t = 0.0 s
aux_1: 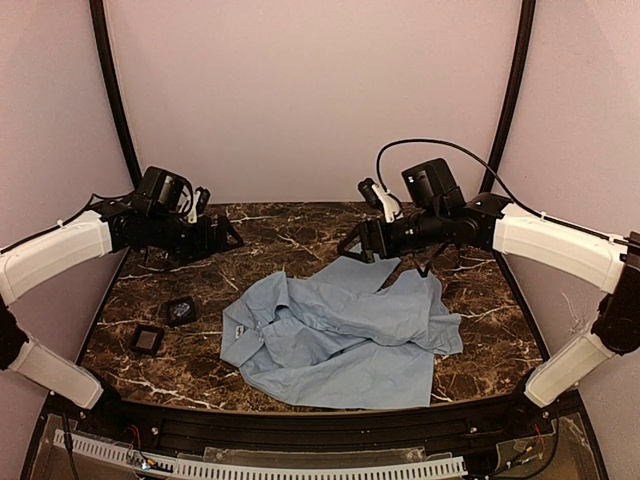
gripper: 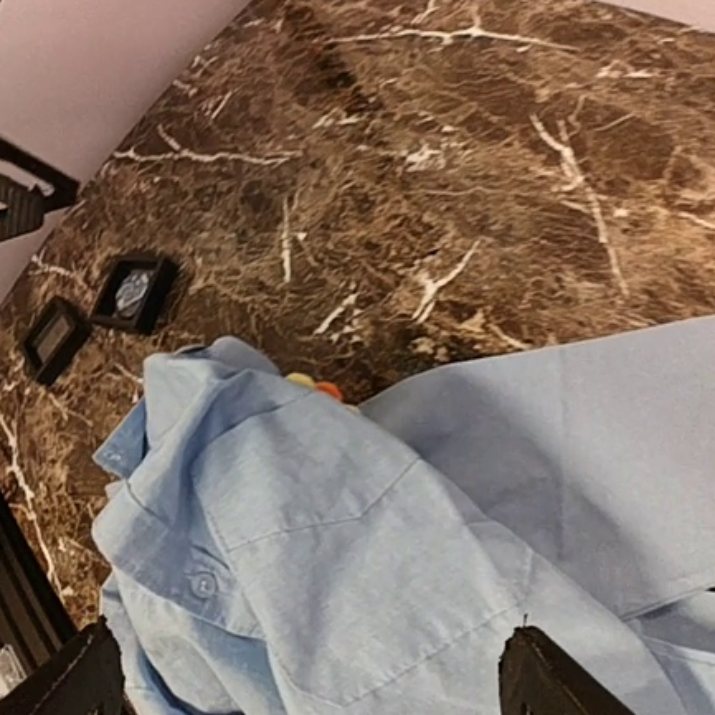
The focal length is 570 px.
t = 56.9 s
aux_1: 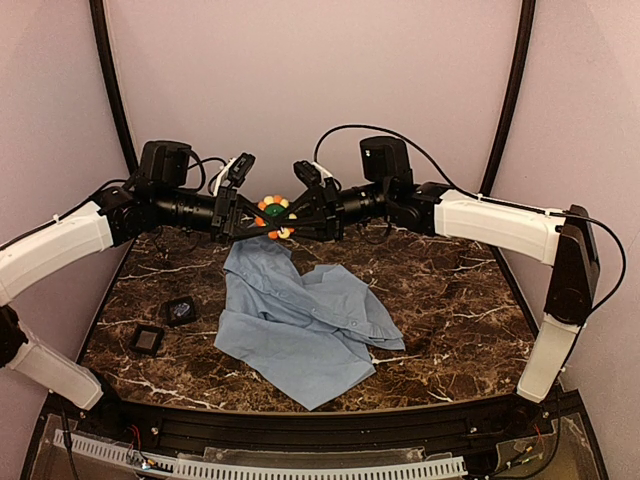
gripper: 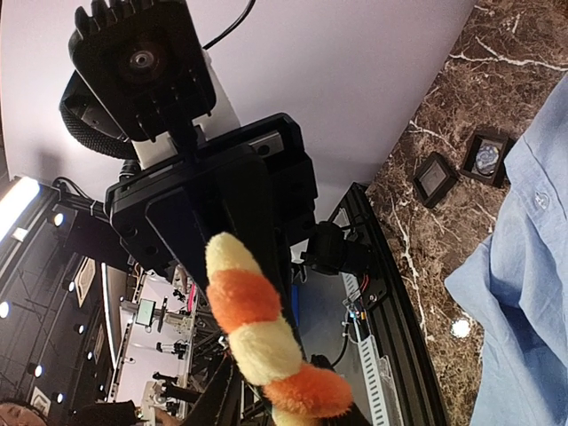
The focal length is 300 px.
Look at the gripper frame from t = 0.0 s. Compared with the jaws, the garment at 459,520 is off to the right.
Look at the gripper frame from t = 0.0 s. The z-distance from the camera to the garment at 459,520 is 22 centimetres.
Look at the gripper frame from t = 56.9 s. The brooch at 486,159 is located 40 centimetres from the end effector's fingertips.
